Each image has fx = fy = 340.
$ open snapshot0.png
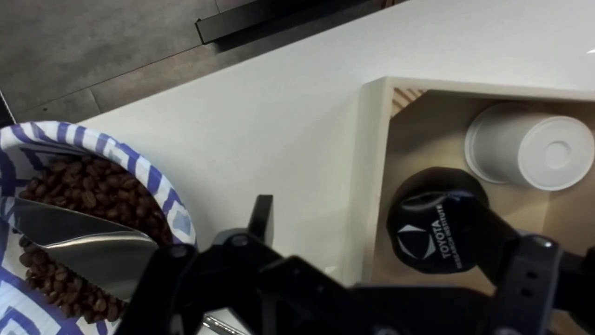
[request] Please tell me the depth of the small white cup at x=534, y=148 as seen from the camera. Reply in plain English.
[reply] It's 6.5 inches away.
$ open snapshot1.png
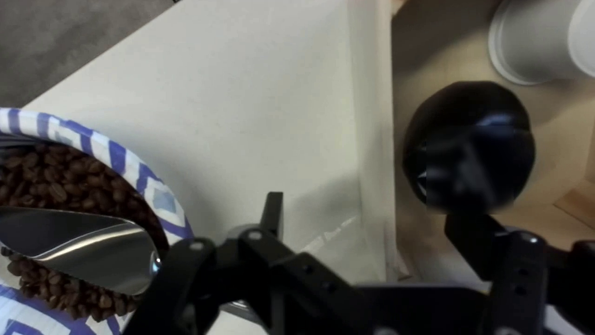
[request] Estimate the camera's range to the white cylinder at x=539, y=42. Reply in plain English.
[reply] 5.5 inches, roughly.
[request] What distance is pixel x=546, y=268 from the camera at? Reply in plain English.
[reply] Roughly 3.7 inches from the viewpoint.
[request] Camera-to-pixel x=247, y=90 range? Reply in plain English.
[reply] Estimated at 7.1 inches.
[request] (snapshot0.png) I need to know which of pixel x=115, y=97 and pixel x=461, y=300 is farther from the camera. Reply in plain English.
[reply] Probably pixel x=115, y=97.
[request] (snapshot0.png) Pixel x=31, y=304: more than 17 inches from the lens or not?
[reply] No
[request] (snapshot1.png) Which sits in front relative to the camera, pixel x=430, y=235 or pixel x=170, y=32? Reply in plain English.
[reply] The closer one is pixel x=170, y=32.
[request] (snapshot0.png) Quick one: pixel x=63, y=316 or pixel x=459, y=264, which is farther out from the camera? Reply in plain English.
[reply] Pixel x=63, y=316 lies farther out.
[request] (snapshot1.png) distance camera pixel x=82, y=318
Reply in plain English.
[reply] Around 8.2 inches.
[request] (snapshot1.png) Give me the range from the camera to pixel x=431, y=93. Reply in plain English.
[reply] Pixel x=431, y=93 sits about 7.0 inches away.
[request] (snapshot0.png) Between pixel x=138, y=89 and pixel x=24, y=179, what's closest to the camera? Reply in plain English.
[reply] pixel x=24, y=179
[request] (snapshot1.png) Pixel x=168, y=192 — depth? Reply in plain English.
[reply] Approximately 6.4 inches.
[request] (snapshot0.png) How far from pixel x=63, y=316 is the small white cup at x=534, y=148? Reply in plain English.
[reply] Around 11.6 inches.
